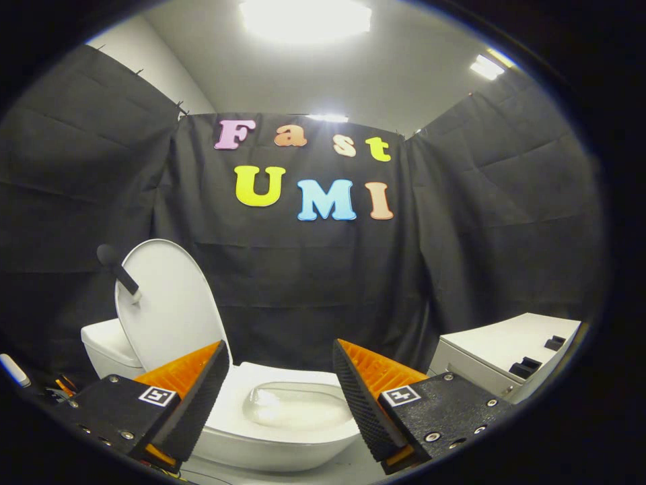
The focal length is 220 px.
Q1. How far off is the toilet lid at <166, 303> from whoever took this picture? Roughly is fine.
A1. The depth is 0.33 m.

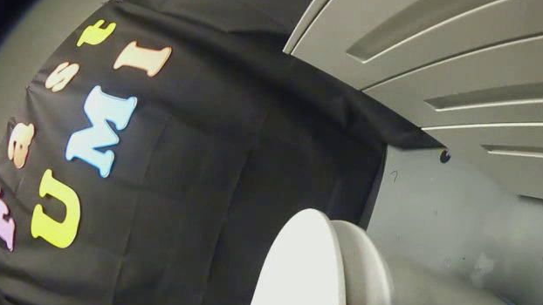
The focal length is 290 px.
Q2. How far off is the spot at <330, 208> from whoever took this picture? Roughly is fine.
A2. The depth is 1.06 m.

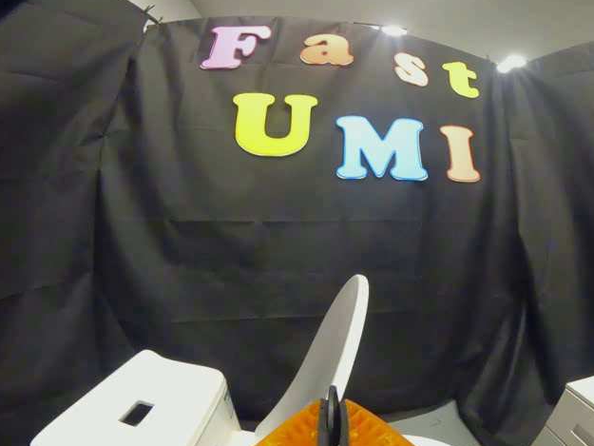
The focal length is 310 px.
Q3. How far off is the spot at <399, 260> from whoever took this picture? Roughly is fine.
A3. The depth is 1.13 m.

